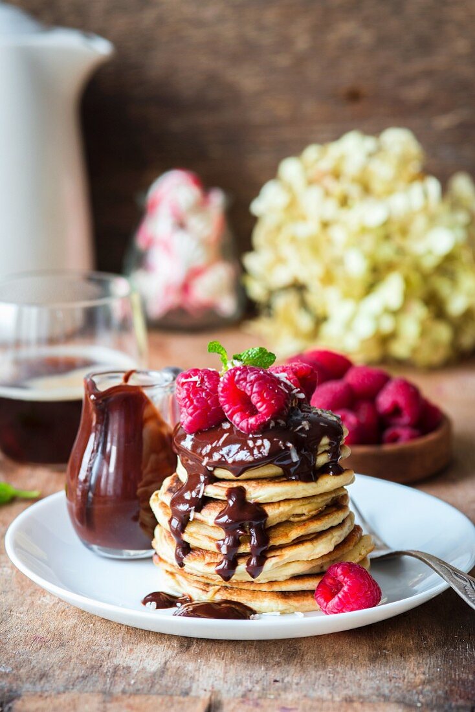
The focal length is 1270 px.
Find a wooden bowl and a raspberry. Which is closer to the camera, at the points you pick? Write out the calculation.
Wooden bowl: at (404, 457), depth ≈ 66.6 cm
Raspberry: at (253, 397), depth ≈ 50.2 cm
Compare the depths: 50.2 < 66.6
Closer to the camera: raspberry
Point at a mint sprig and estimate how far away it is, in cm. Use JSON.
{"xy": [243, 356], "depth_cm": 53.1}
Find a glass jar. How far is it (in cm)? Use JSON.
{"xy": [121, 459], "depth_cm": 57.2}
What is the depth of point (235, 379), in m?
0.51
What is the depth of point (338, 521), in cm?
52.2
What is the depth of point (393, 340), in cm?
90.7
